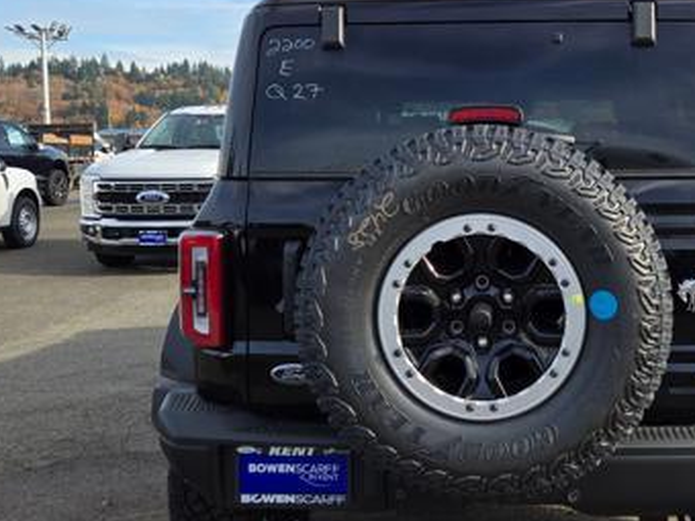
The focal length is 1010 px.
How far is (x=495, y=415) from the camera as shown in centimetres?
263

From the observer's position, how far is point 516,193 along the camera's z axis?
102 inches

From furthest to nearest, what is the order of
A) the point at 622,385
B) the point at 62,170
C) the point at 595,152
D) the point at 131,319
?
the point at 62,170 > the point at 131,319 > the point at 595,152 > the point at 622,385

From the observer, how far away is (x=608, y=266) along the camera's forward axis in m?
2.56

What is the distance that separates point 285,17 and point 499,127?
0.94 m

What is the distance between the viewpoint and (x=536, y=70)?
10.3 feet

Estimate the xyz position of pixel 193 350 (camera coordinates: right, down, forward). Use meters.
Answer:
(-0.49, 0.29, 3.32)

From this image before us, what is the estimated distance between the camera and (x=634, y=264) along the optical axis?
256 centimetres

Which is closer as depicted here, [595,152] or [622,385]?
[622,385]

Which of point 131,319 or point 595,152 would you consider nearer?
point 595,152

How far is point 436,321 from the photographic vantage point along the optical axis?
271 centimetres

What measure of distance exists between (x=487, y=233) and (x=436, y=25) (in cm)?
88

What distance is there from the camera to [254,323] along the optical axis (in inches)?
123

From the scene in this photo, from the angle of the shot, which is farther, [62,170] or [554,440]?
[62,170]

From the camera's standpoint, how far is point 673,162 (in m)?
2.99

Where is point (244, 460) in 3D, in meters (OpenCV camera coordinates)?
(-0.30, 0.58, 3.02)

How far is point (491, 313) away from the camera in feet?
8.76

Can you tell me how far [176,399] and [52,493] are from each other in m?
1.71

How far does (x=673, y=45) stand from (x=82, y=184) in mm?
9529

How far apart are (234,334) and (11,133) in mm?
18478

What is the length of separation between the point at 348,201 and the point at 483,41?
33.2 inches

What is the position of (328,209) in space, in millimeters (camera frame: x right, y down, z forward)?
(-50, -137, 2727)

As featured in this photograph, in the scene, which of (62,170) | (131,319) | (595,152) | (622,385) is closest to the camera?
(622,385)
